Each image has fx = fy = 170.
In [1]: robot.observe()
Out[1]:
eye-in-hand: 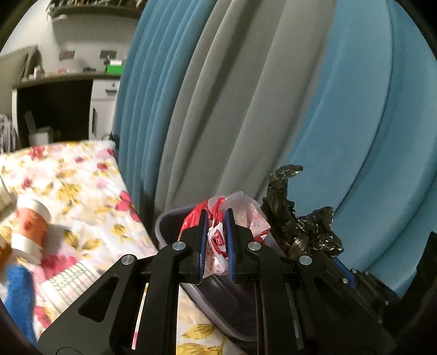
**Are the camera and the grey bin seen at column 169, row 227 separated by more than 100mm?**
Yes

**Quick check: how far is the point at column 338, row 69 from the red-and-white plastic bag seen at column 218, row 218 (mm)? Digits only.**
296

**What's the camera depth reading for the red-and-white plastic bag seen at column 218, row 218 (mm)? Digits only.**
108

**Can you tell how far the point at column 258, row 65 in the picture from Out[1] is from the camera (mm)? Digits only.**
271

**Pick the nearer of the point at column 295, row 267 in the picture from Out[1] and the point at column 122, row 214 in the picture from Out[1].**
point at column 295, row 267 in the picture from Out[1]

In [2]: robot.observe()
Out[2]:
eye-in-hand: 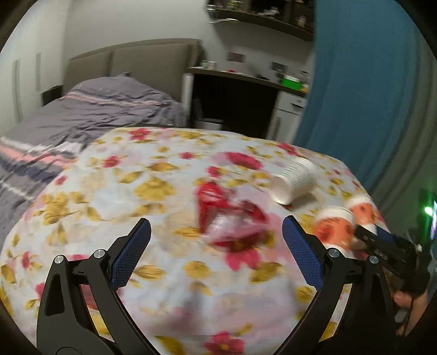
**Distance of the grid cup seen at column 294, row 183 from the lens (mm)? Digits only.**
244

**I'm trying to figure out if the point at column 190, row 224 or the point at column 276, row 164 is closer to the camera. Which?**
point at column 190, row 224

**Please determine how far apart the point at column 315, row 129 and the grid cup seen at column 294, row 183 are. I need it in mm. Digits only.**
917

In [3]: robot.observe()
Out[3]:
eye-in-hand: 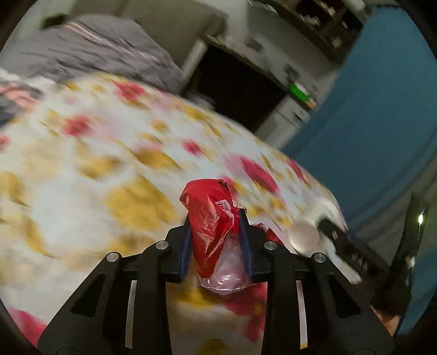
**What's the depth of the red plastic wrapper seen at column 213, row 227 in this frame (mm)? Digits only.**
92

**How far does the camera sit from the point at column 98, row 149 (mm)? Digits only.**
143

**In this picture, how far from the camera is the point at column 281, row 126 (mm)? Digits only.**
1141

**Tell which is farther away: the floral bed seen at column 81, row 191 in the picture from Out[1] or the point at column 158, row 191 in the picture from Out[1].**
point at column 158, row 191 in the picture from Out[1]

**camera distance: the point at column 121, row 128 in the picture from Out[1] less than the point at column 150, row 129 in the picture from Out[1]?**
No

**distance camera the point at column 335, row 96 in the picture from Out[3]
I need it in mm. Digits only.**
819

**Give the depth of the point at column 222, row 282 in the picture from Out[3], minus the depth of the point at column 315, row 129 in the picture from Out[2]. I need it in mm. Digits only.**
-843

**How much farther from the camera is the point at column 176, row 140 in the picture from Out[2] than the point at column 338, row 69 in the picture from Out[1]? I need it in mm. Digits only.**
222

